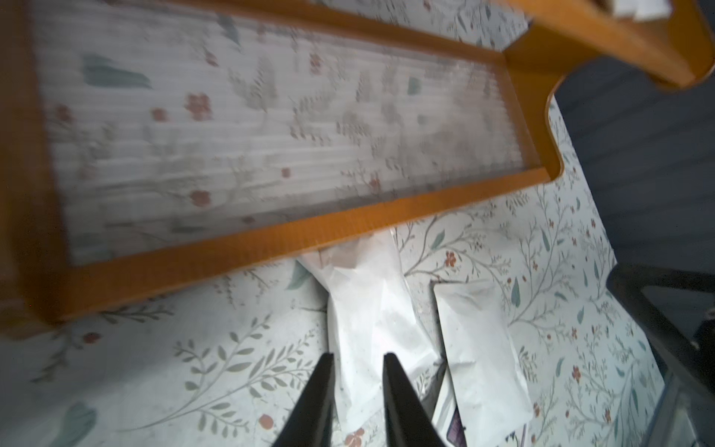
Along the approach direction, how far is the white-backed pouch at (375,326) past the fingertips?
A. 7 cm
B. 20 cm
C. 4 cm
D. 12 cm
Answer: A
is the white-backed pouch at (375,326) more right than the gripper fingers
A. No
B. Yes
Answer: B
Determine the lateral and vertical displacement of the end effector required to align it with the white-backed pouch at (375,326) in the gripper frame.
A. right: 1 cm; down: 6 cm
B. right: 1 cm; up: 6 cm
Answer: A
